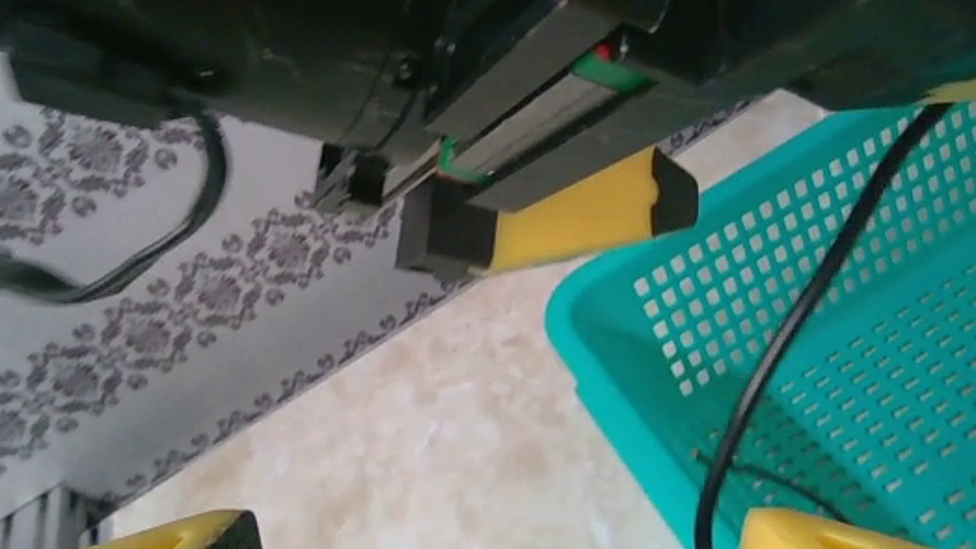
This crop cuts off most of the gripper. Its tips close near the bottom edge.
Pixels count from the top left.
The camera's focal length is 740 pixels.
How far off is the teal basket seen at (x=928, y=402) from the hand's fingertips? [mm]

The teal basket is 329 millimetres away.

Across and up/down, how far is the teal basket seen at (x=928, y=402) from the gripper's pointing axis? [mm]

Move the gripper 207 millimetres right and 136 millimetres down.

